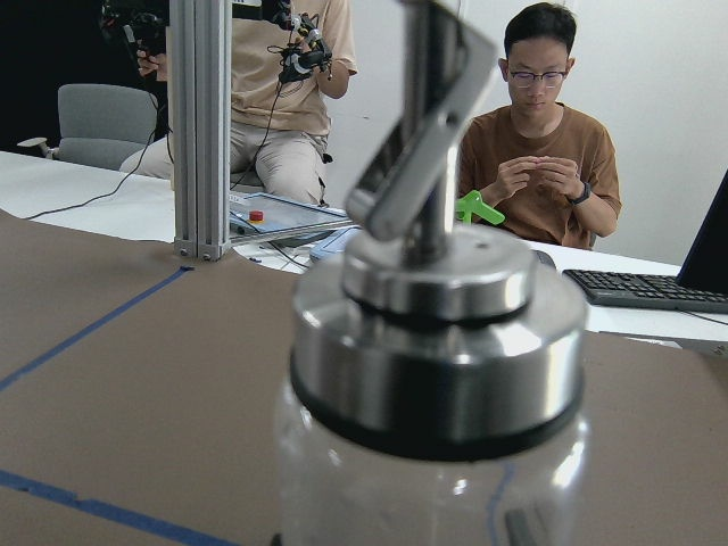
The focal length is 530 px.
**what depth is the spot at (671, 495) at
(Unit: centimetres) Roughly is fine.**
Somewhere near 38 centimetres.

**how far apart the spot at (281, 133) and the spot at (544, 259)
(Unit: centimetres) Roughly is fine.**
roughly 98 centimetres

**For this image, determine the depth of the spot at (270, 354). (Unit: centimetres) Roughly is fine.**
It's roughly 50 centimetres from the lens.

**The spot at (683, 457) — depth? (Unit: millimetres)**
I'd say 421 millimetres.

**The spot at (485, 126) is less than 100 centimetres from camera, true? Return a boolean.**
False

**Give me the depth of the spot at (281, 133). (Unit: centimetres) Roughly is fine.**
That's 168 centimetres.

